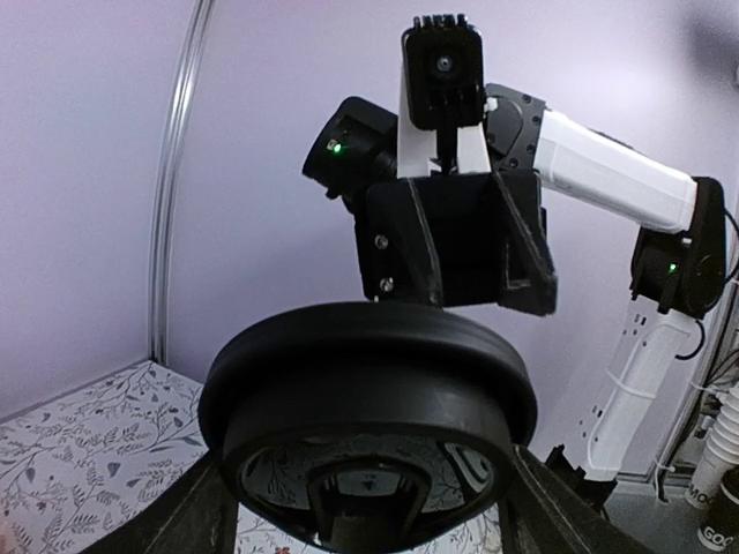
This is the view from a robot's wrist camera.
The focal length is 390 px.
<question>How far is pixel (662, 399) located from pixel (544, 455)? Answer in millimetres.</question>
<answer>231 mm</answer>
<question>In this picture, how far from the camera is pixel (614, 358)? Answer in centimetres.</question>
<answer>34.0 cm</answer>
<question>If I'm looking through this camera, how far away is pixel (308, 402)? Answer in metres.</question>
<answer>0.065 m</answer>
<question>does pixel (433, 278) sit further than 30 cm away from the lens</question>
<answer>No</answer>
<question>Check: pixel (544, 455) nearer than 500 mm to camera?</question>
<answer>No</answer>
